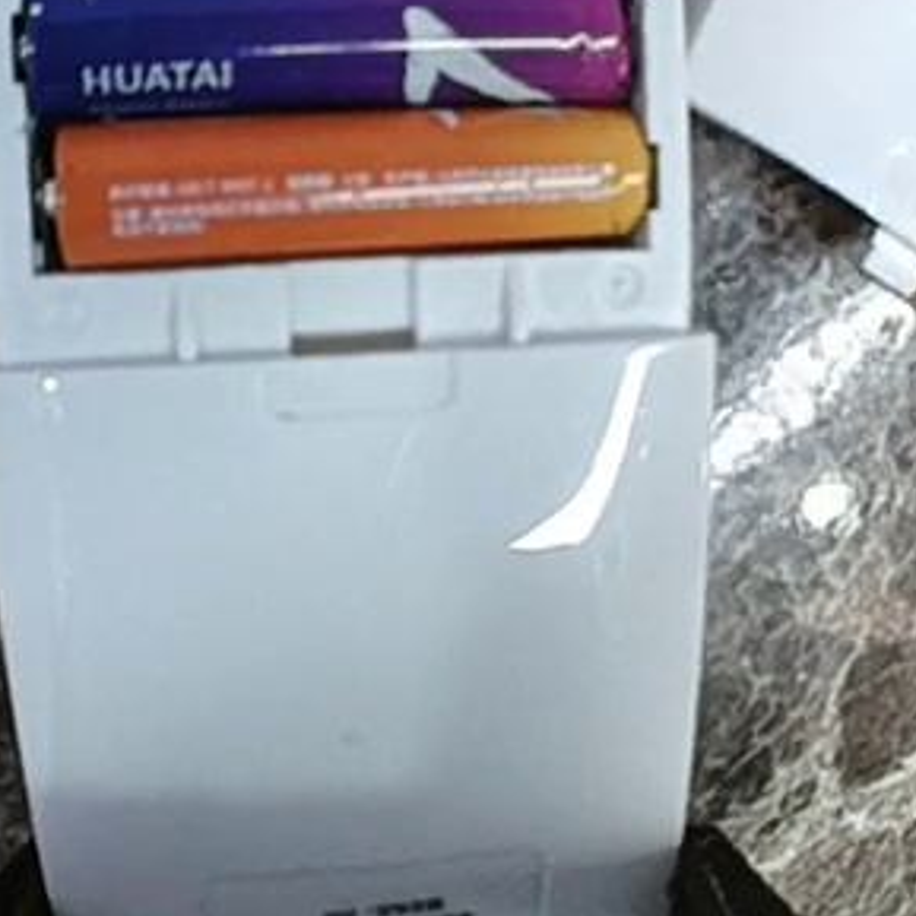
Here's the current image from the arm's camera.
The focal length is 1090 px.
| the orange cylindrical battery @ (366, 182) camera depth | 0.07 metres |
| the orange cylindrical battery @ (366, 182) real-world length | 0.04 metres |
